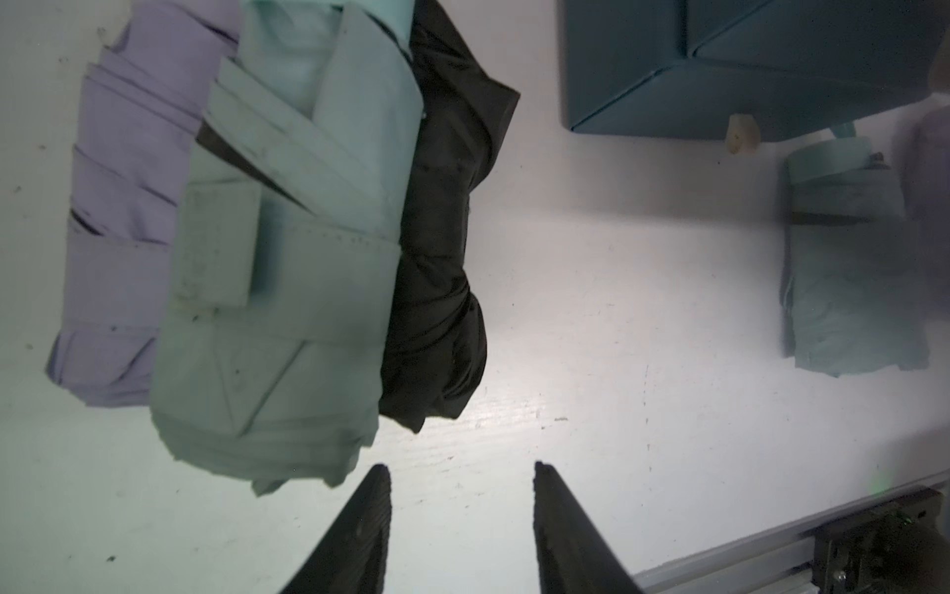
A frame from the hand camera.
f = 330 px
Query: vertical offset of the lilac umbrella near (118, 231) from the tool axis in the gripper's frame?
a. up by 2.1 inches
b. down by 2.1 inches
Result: a. up by 2.1 inches
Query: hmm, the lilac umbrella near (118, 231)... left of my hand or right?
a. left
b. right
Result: a. left
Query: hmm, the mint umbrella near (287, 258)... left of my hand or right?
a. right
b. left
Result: b. left
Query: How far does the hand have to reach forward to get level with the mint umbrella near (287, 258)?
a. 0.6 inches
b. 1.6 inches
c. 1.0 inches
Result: c. 1.0 inches
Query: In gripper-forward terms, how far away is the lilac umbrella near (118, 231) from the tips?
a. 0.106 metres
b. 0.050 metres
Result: b. 0.050 metres
